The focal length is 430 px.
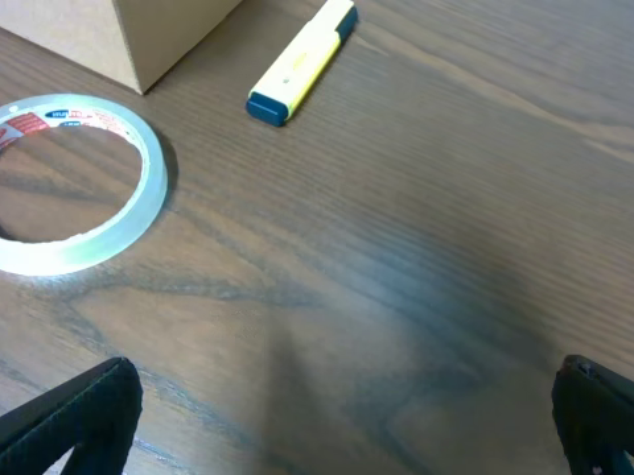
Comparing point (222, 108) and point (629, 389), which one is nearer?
point (629, 389)

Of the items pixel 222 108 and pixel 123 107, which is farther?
pixel 222 108

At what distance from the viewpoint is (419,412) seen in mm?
180

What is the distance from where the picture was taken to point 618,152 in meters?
0.268

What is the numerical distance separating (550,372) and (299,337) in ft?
0.388

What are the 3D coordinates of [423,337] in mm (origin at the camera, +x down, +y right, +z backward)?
(46, 49, -195)

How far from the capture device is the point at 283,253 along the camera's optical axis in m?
0.207

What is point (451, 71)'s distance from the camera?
285mm

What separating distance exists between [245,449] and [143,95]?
19.0 centimetres

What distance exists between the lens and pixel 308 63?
0.255 metres

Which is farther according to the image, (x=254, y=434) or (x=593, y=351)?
(x=593, y=351)

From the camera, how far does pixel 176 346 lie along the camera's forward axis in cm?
18.2

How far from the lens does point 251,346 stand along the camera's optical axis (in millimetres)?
185

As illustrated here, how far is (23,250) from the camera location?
0.183 m

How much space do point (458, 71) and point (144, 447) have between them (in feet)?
0.916

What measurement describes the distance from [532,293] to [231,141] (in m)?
0.177

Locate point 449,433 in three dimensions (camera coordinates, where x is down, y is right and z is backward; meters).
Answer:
(0.082, 0.056, -0.177)

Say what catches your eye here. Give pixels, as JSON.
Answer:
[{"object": "clear tape roll", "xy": [49, 185]}]
